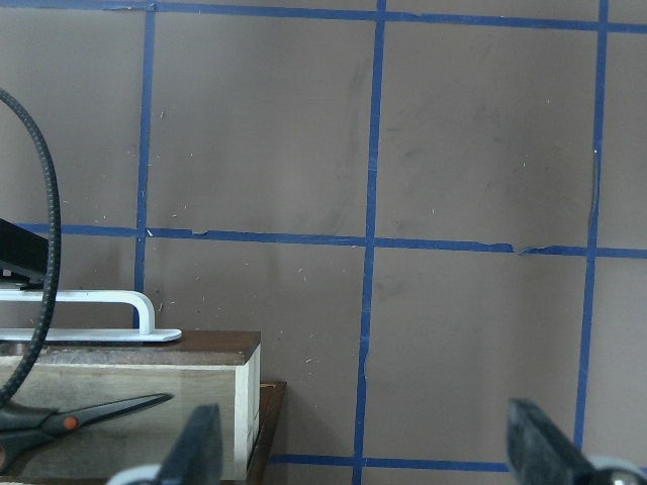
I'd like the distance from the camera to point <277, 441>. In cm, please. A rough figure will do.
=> 51 cm.
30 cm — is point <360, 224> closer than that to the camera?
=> No.
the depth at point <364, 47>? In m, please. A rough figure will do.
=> 0.49 m.
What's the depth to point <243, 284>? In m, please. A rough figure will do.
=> 0.50 m.
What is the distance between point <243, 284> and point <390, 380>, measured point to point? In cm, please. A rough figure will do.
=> 19 cm.
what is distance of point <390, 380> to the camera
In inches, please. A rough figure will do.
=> 20 in.
